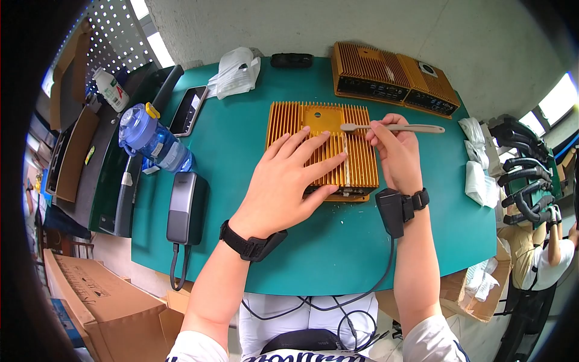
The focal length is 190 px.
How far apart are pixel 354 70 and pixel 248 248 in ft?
1.346

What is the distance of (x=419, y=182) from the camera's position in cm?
24.0

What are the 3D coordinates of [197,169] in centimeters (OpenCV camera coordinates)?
(-22.9, -3.9, 33.9)

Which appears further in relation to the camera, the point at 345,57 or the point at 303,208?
the point at 345,57

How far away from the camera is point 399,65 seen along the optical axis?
0.365 m

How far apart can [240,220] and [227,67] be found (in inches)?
15.51

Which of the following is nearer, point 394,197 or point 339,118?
point 394,197

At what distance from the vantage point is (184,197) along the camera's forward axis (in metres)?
0.271

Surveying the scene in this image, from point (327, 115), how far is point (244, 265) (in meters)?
0.278

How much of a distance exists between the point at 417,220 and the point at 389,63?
396 millimetres

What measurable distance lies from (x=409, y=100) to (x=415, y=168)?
27.8 centimetres

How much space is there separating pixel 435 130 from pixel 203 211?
1.415ft

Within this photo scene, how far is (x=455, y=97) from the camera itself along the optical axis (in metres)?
0.352

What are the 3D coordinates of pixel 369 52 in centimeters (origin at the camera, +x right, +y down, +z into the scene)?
(16.9, -36.8, 38.4)

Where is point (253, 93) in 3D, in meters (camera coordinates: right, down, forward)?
(-0.130, -0.229, 0.392)

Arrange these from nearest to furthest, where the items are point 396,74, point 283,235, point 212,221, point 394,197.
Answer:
point 394,197 < point 283,235 < point 212,221 < point 396,74

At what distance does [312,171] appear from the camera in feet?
0.802

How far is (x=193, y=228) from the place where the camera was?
27.5 centimetres

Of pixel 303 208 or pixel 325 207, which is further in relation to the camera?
pixel 325 207

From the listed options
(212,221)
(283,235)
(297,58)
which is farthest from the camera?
(297,58)

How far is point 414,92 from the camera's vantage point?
0.366m

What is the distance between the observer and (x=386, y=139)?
24.4cm

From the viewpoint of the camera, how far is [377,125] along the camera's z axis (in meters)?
0.256
